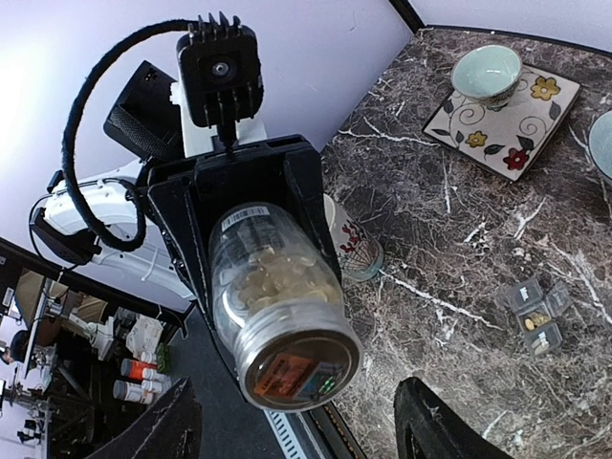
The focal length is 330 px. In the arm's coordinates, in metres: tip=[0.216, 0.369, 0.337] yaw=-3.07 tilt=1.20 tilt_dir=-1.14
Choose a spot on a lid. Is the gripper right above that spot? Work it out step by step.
Lid: at (298, 348)
Going straight down, the gripper lands at: (298, 396)
Gap right in the image ≈ 0.012 m
Gap up in the image ≈ 0.011 m
Image right, in the arm's axes = (cos(yaw), sin(yaw)) = (cos(-3.07), sin(-3.07)) = (-0.997, -0.072)
Image up, in the arm's axes = (-sin(yaw), cos(yaw)) = (0.072, -0.997)
Move = gap right · image right + gap up · image up = 0.012 · (-0.997, -0.072) + 0.011 · (0.072, -0.997) = (-0.011, -0.012) m
New position = tip + move = (0.216, 0.369) + (-0.011, -0.012) = (0.205, 0.357) m
Length of the move = √((-0.011)² + (-0.012)²) = 0.016 m
Lined up (within 0.02 m)? 0.016 < 0.02, so yes
